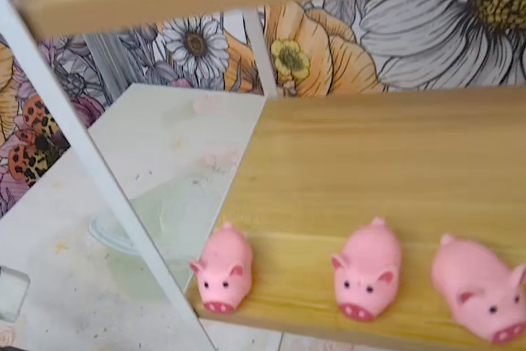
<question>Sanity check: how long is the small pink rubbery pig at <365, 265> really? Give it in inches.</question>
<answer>I make the small pink rubbery pig at <365, 265> about 1.8 inches.</answer>
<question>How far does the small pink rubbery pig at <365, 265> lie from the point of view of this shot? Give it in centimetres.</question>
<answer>Looks like 22.9 centimetres.</answer>
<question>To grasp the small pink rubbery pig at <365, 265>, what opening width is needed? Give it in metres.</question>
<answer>Somewhere near 0.031 metres.</answer>
